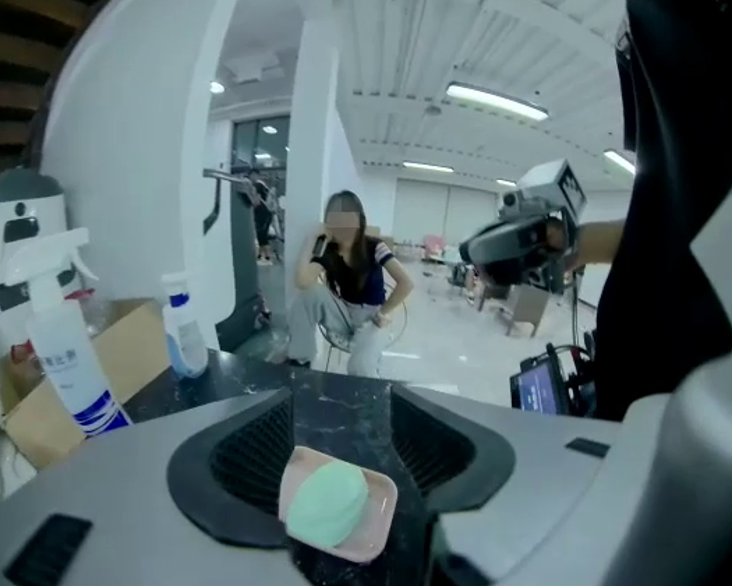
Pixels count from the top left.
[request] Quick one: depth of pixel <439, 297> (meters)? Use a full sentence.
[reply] From the lens, pixel <439, 297> is about 3.467 m away.
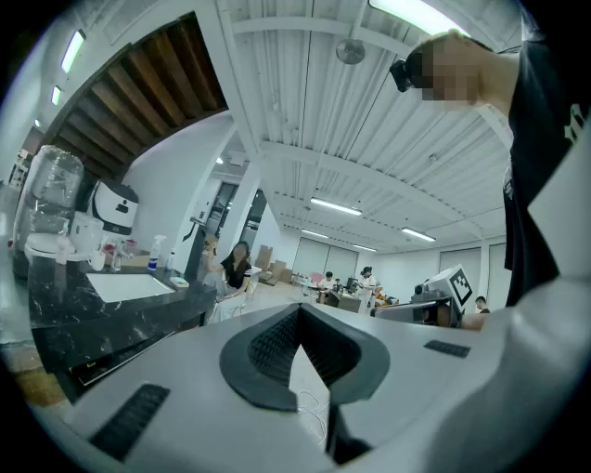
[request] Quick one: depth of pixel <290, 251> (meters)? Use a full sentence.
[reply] From the lens, pixel <290, 251> is about 5.616 m away.
